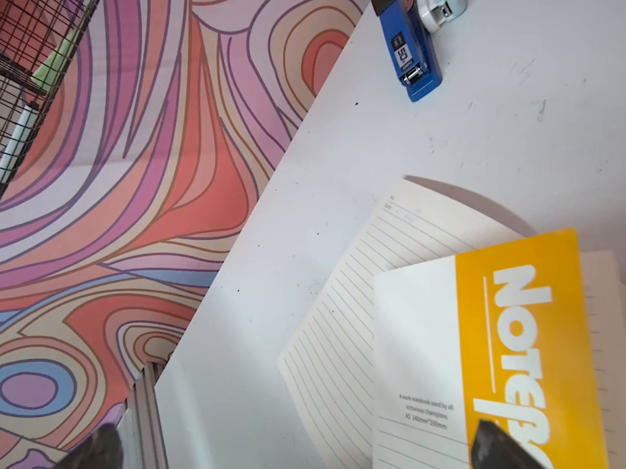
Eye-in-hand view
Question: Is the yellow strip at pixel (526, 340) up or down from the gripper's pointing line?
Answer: Down.

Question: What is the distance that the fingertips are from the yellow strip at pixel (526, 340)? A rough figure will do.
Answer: 152 mm.

